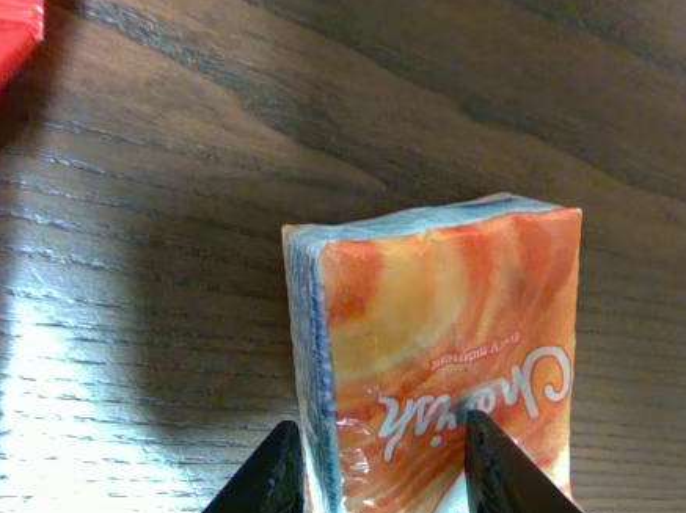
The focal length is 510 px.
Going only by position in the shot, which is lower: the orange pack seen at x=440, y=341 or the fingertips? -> the fingertips
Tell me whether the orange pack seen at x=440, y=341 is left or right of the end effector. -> right
